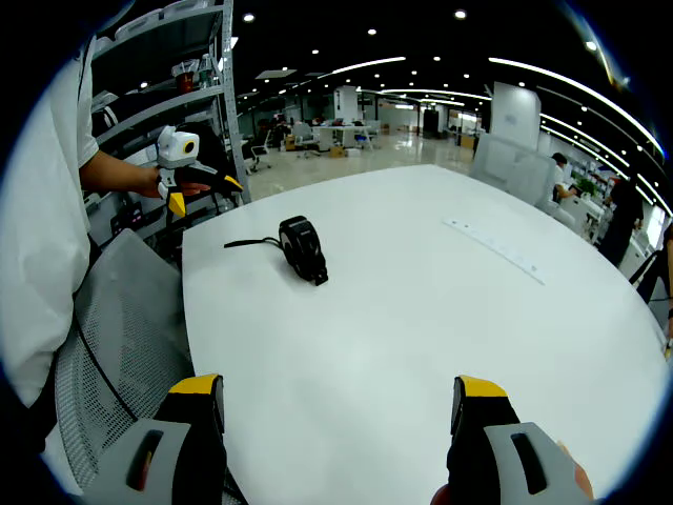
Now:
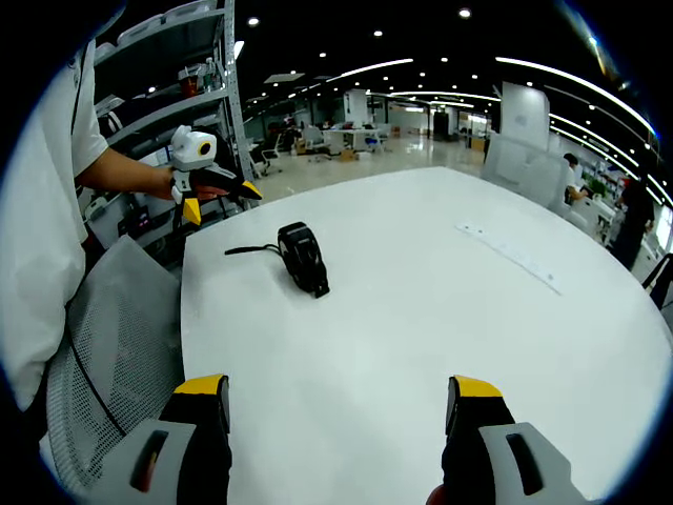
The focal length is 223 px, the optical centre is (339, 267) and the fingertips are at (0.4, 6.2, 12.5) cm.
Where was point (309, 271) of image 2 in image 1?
[309, 262]
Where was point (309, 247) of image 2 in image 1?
[311, 239]
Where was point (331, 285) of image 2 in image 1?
[329, 274]
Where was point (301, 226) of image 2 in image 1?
[302, 220]
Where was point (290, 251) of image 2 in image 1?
[292, 243]
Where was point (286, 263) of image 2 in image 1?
[286, 254]
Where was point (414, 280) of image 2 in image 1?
[407, 271]
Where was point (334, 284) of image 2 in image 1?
[333, 274]
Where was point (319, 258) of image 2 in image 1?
[318, 249]
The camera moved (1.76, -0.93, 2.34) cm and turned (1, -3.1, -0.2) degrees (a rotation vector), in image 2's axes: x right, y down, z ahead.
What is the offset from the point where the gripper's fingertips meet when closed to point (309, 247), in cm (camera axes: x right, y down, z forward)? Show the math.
Match in image 1: (311, 239)
Lens distortion: small
Corrected for the turn = (311, 239) rotated by (-1, 3.1, 0.2) degrees = (323, 243)
Disparity in x = 323 − 309 = 14 px
Pixels from centre = 323 − 339 = -16 px
Depth = (focal length × move right − pixels from centre × move ahead) / disparity = (223 × 1.76 − (-16) × 2.34) / 14 = (392.48 − (-37.44)) / 14 = 429.92 / 14 = 30.7 cm
Right of the camera = (x − centre x) × depth / focal length = (309 − 339) × 30.7 / 223 = -4.1 cm
Down from the camera = (y − centre y) × depth / focal length = (247 − 267) × 30.7 / 223 = -2.8 cm
From the fingertips = (right, down, depth) − fingertips = (-4.1, -2.8, 30.7) − (0.4, 6.2, 12.5) = (-4.5, -9.0, 18.2) cm
Between the fingers? no
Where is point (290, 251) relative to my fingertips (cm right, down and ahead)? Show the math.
Match in image 1: (292, 243)
Lens distortion: small
Corrected for the turn = (292, 243) rotated by (-1, 3.1, 0.2) degrees = (305, 247)
Disparity in x = 305 − 290 = 15 px
Pixels from centre = 305 − 339 = -34 px
Depth = (focal length × move right − pixels from centre × move ahead) / disparity = (223 × 1.76 − (-34) × 2.34) / 15 = (392.48 − (-79.56)) / 15 = 472.04 / 15 = 31.5 cm
Right of the camera = (x − centre x) × depth / focal length = (290 − 339) × 31.5 / 223 = -6.9 cm
Down from the camera = (y − centre y) × depth / focal length = (251 − 267) × 31.5 / 223 = -2.3 cm
From the fingertips = (right, down, depth) − fingertips = (-6.9, -2.3, 31.5) − (0.4, 6.2, 12.5) = (-7.3, -8.5, 19.0) cm
Between the fingers? no
